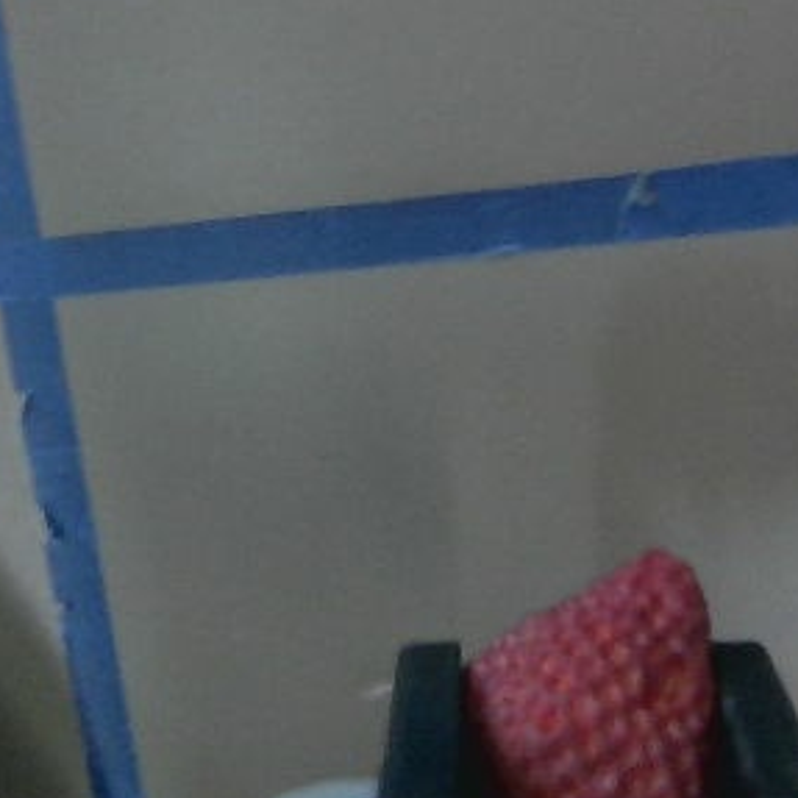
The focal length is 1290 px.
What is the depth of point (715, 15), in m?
0.176
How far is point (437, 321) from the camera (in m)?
0.192
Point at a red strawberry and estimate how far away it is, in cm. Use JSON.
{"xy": [596, 699], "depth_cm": 13.6}
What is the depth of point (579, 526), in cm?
19.3
